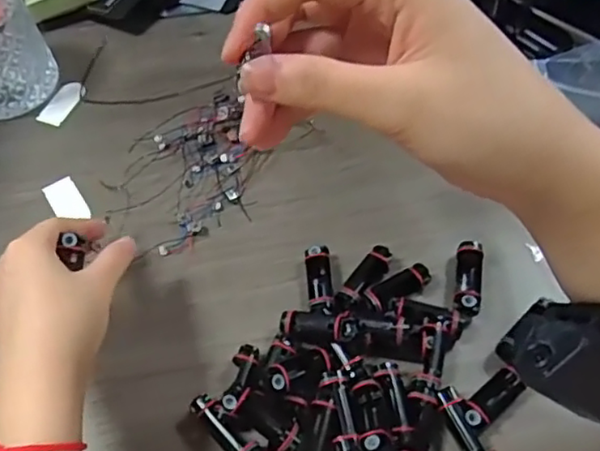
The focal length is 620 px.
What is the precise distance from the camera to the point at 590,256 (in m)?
0.244

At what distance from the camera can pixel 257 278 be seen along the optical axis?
1.391ft

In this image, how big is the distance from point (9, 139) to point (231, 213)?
0.208 metres

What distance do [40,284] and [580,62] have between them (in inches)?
14.15

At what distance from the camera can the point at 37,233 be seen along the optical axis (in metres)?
0.337

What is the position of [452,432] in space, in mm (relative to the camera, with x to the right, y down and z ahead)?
(87, 119, 359)

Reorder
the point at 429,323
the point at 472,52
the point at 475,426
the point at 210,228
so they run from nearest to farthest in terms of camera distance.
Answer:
the point at 472,52
the point at 475,426
the point at 429,323
the point at 210,228

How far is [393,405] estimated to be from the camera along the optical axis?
1.186ft

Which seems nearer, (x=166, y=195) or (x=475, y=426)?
(x=475, y=426)

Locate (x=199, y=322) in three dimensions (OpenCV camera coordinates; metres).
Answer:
(-0.066, 0.063, 0.400)

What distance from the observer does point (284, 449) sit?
0.342 meters

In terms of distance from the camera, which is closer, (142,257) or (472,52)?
(472,52)

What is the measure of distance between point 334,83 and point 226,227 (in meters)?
0.251

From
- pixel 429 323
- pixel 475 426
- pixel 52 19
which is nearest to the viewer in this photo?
pixel 475 426

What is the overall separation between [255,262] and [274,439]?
127 millimetres

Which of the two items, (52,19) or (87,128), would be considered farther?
(52,19)

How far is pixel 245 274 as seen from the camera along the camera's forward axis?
1.397 ft

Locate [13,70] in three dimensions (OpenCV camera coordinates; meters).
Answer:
(-0.228, -0.124, 0.481)

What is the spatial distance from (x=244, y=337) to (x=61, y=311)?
12.9cm

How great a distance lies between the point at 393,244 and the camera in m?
0.435

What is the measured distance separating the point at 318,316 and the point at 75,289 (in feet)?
0.492

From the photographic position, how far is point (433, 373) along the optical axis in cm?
37.3

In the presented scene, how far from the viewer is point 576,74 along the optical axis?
1.358ft
